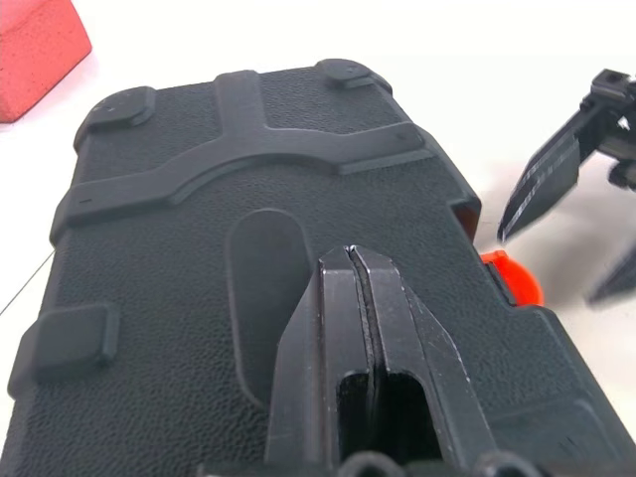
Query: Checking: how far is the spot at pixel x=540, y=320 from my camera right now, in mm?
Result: 96mm
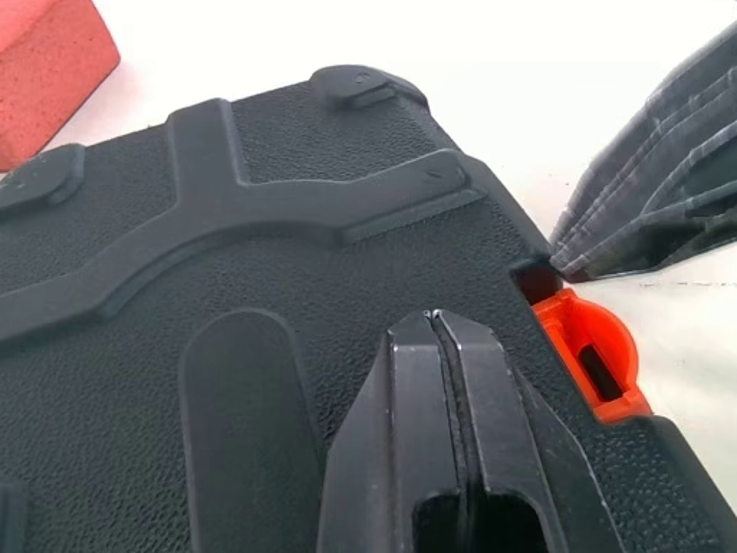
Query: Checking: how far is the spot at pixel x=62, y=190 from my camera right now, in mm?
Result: 161mm
